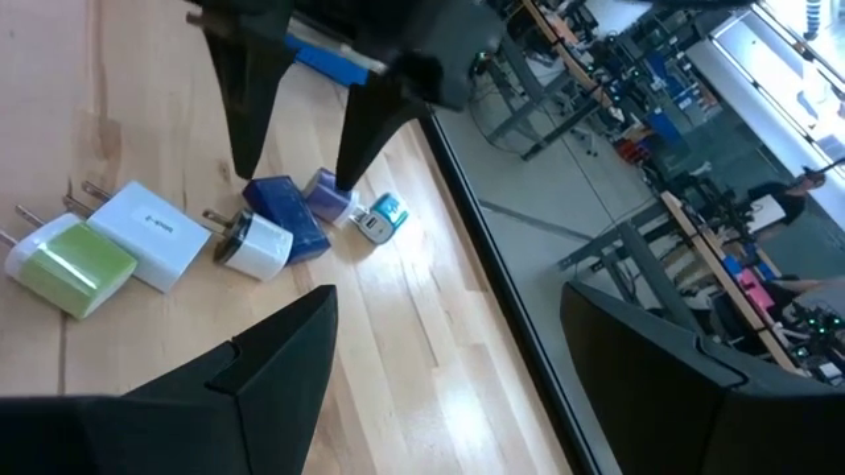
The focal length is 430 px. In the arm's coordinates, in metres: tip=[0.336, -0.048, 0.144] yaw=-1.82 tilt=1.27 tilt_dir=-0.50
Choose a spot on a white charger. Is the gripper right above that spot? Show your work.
White charger: pixel (136, 218)
Spot straight below the gripper: (222, 473)
Gap right in the picture ~ -0.087 m
Gap up in the picture ~ 0.089 m
Picture right, in the arm's axes = (cos(yaw), sin(yaw)) = (cos(-1.82), sin(-1.82)) = (-0.247, -0.969)
Picture up, in the arm's axes = (-sin(yaw), cos(yaw)) = (0.969, -0.247)
Move = gap right * picture right + gap up * picture up = -0.087 * (-0.247, -0.969) + 0.089 * (0.969, -0.247) = (0.108, 0.062) m
Goal = tip + move = (0.336, -0.048) + (0.108, 0.062) = (0.444, 0.014) m
Length of the move = sqrt(0.108**2 + 0.062**2) = 0.125 m
Lined up (within 0.02 m)? 0.125 >= 0.02, so no
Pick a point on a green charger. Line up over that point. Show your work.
Green charger: pixel (69, 264)
Spot straight below the gripper: (222, 473)
Gap right in the picture ~ -0.095 m
Gap up in the picture ~ 0.050 m
Picture right, in the arm's axes = (cos(yaw), sin(yaw)) = (cos(-1.82), sin(-1.82)) = (-0.247, -0.969)
Picture up, in the arm's axes = (-sin(yaw), cos(yaw)) = (0.969, -0.247)
Move = gap right * picture right + gap up * picture up = -0.095 * (-0.247, -0.969) + 0.050 * (0.969, -0.247) = (0.072, 0.080) m
Goal = tip + move = (0.336, -0.048) + (0.072, 0.080) = (0.408, 0.032) m
Length of the move = sqrt(0.072**2 + 0.080**2) = 0.108 m
Lined up before the move (within 0.02 m)? 0.108 >= 0.02, so no
